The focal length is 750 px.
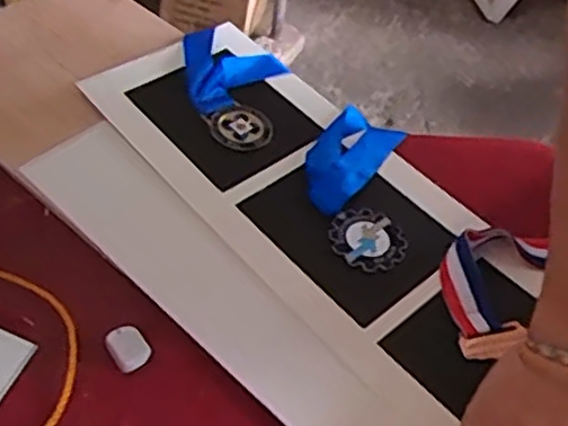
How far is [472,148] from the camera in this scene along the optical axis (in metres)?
0.58

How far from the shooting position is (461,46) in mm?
2013

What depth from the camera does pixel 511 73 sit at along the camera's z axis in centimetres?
193.5

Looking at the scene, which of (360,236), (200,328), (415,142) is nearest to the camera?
(200,328)

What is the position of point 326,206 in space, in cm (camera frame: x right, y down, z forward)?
(2.8, -0.5, 50.4)

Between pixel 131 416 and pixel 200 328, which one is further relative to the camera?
pixel 200 328

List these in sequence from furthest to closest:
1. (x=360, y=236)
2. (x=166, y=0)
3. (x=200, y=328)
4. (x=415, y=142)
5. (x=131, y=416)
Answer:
1. (x=166, y=0)
2. (x=415, y=142)
3. (x=360, y=236)
4. (x=200, y=328)
5. (x=131, y=416)

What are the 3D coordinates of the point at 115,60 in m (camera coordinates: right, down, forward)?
(-0.134, -0.121, 0.579)

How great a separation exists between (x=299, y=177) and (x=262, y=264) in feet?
0.26

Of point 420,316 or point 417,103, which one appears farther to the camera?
point 417,103

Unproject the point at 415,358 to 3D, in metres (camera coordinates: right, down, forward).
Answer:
(0.076, 0.084, 0.450)

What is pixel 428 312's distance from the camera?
0.47 metres

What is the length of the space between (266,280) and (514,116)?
4.780 feet

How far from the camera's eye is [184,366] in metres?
0.43

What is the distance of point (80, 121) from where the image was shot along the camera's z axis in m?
0.53

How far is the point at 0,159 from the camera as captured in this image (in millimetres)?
496

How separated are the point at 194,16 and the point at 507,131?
2.536 ft

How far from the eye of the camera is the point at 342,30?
196.3 centimetres

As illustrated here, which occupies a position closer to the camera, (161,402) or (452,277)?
(161,402)

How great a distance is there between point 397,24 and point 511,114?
0.42 meters

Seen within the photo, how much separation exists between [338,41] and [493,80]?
398 mm

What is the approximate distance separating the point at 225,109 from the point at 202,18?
123.7 centimetres

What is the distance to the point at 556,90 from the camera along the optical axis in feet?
6.06
